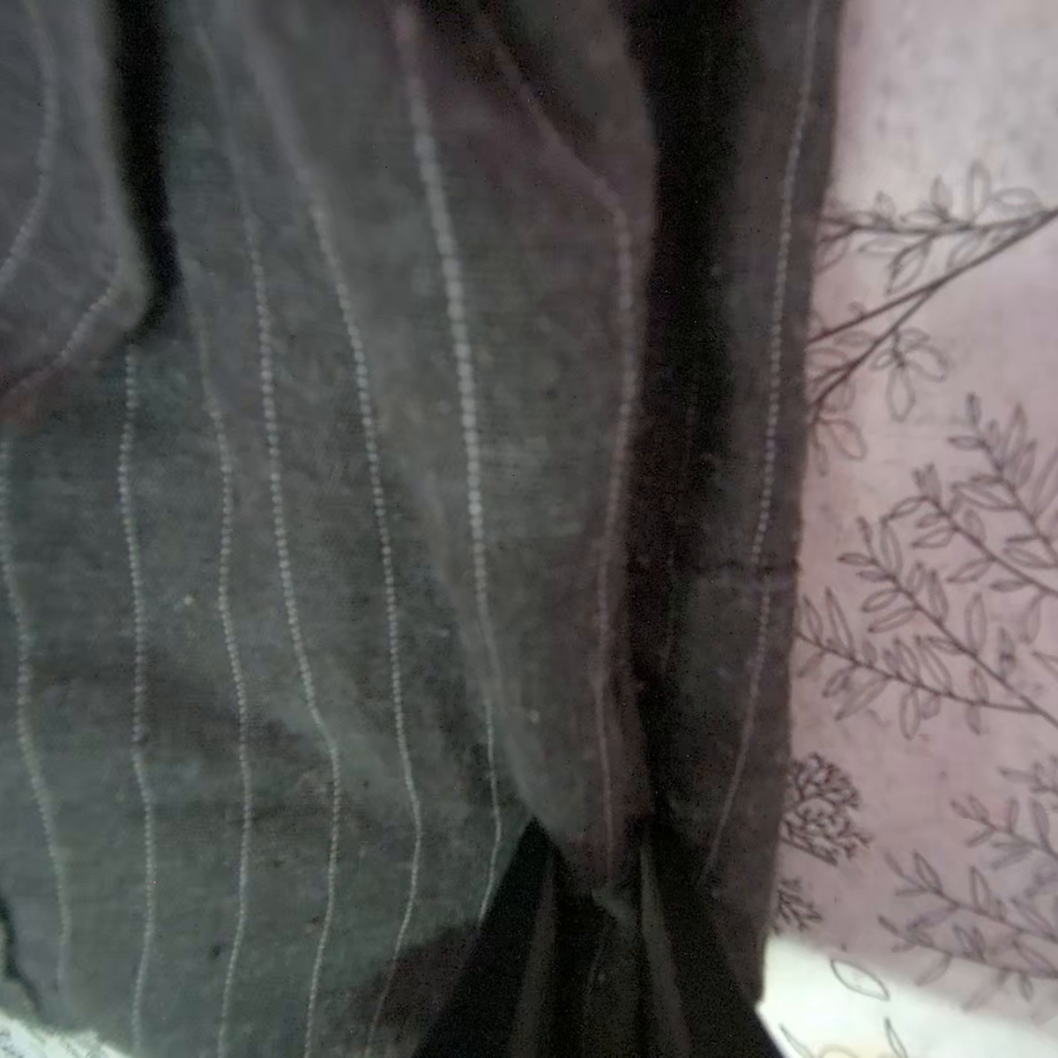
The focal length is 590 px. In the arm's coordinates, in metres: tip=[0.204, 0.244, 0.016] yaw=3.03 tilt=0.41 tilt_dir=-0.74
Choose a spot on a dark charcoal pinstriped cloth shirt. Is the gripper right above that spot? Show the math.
Dark charcoal pinstriped cloth shirt: pixel (282, 376)
Going straight down, the gripper lands at: (592, 854)
Offset right in the image ≈ -0.034 m
Offset up in the image ≈ 0.070 m
Image right, in the arm's axes = (cos(yaw), sin(yaw)) = (cos(3.03), sin(3.03)) = (-0.994, 0.111)
Image up, in the arm's axes = (-sin(yaw), cos(yaw)) = (-0.111, -0.994)
Move = offset right × image right + offset up × image up = -0.034 × (-0.994, 0.111) + 0.070 × (-0.111, -0.994) = (0.026, -0.073) m
Goal = tip + move = (0.204, 0.244) + (0.026, -0.073) = (0.230, 0.171) m
Length of the move = √(0.026² + (-0.073)²) = 0.077 m
Lined up (within 0.02 m)? 0.077 ≥ 0.02, so no
